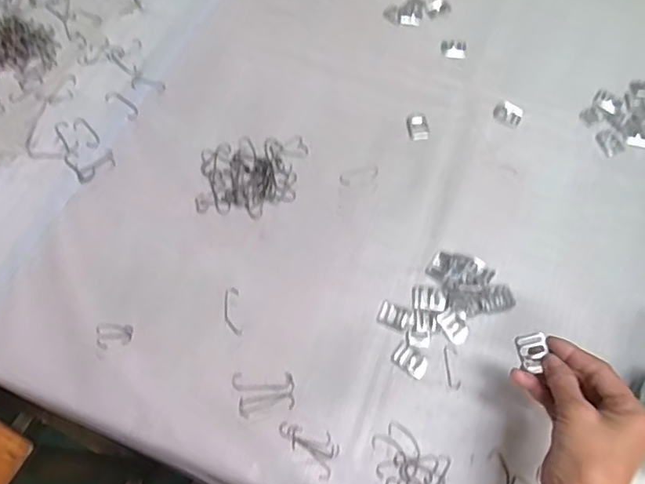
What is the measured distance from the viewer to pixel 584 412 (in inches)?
13.92

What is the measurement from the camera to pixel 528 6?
0.695 metres

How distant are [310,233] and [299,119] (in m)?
0.143

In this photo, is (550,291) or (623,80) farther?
(623,80)

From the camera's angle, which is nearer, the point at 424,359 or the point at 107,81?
the point at 424,359

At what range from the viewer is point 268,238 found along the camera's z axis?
20.79 inches

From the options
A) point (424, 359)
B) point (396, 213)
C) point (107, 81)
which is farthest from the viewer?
point (107, 81)

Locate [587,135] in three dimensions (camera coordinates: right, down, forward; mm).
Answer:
(304, -122, 595)

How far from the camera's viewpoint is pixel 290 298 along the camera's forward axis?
0.497m

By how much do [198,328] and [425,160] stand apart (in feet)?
0.985

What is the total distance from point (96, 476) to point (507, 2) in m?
1.081

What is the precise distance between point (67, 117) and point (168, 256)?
219 mm

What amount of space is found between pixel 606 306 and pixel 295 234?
0.314 metres

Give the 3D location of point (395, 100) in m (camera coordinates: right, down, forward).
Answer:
(0.085, -0.165, 0.608)

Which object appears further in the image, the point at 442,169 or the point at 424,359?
the point at 442,169

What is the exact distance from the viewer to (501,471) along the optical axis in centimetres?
43.4

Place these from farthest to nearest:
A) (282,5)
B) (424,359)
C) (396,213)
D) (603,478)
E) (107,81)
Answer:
(282,5), (107,81), (396,213), (424,359), (603,478)

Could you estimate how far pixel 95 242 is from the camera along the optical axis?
1.700ft

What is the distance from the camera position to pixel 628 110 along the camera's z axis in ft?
2.000

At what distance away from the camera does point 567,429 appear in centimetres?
35.0

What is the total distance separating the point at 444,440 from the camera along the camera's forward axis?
445 millimetres

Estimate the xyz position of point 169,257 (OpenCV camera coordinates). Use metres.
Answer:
(-0.151, 0.016, 0.512)

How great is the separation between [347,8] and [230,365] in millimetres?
483
